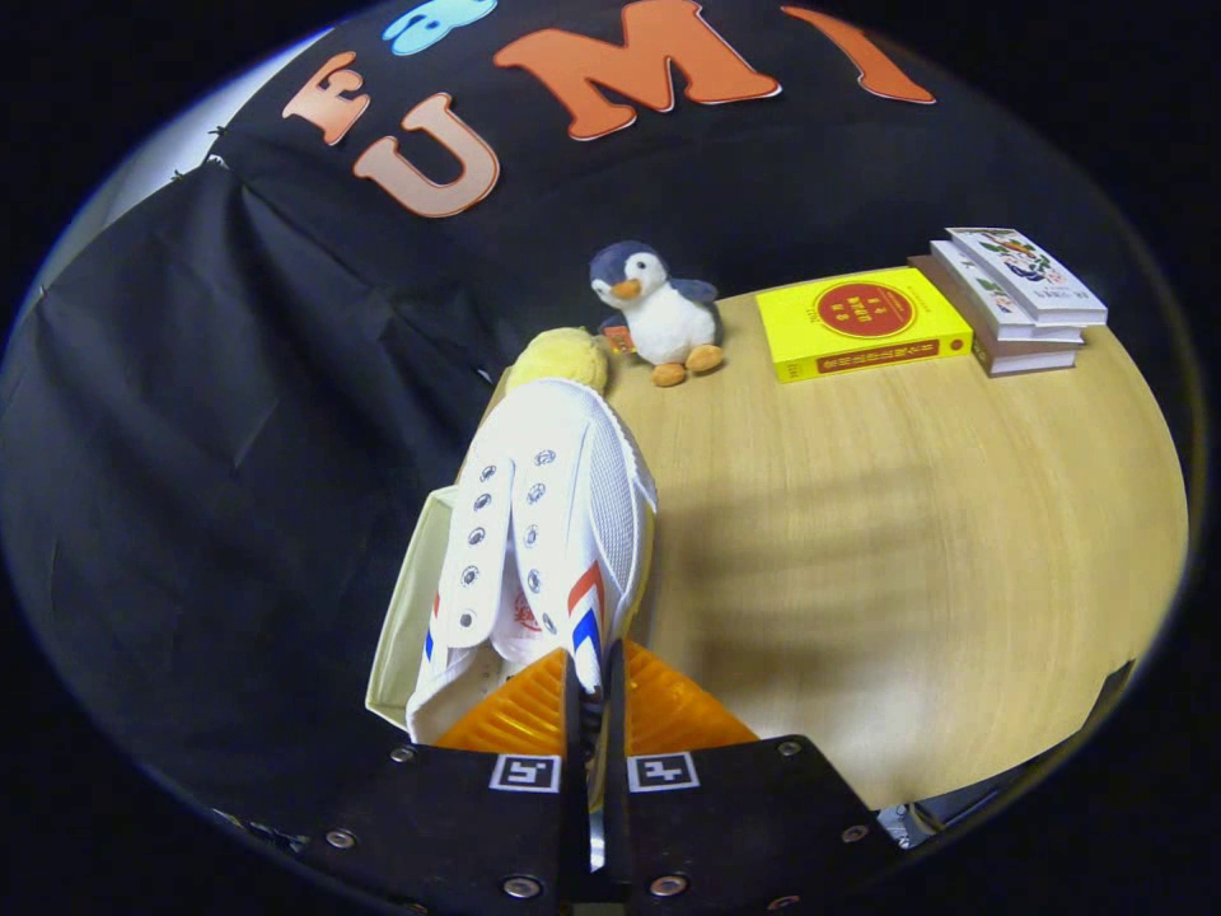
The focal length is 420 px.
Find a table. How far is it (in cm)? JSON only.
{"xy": [911, 534], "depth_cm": 29.1}
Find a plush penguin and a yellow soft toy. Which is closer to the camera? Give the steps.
Plush penguin: at (663, 312), depth: about 49.8 cm
Yellow soft toy: at (557, 356), depth: about 56.6 cm
Compare the depths: 49.8 < 56.6
Closer: plush penguin
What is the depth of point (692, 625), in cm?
35.9
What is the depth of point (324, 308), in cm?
83.3
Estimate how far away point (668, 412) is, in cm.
53.8
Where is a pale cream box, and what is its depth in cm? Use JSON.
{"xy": [408, 611], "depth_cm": 36.7}
